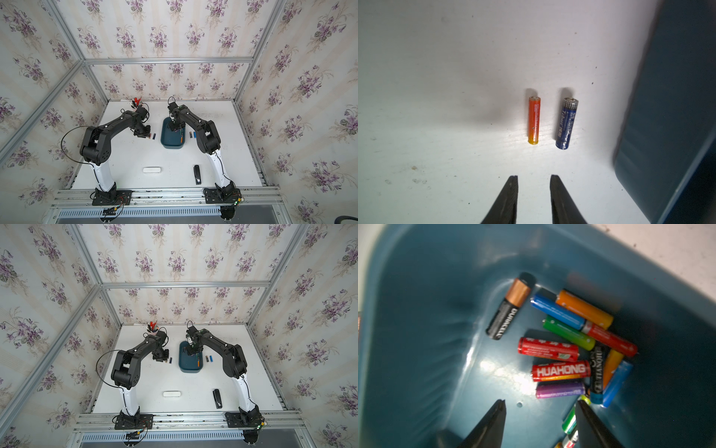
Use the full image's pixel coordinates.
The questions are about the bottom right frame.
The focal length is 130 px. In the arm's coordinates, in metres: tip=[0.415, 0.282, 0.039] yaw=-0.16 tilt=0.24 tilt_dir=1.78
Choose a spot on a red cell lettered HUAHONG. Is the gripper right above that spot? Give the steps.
Red cell lettered HUAHONG: pixel (560, 370)
Going straight down, the gripper lands at: (539, 391)
Gap right in the image: about 0.017 m
Gap up in the image: about 0.022 m
Image right, in the arm's axes = (cos(yaw), sin(yaw)) = (cos(-0.16), sin(-0.16)) = (0.987, -0.159)
Image up, in the arm's axes = (-sin(yaw), cos(yaw)) = (0.159, 0.987)
Move = gap right * image right + gap up * image up = 0.017 * (0.987, -0.159) + 0.022 * (0.159, 0.987) = (0.020, 0.019) m
Target = tip + move = (0.415, 0.282) + (0.020, 0.019) = (0.435, 0.301) m
Length of the move = sqrt(0.020^2 + 0.019^2) = 0.028 m
Lined up (within 0.02 m)? 0.028 >= 0.02, so no
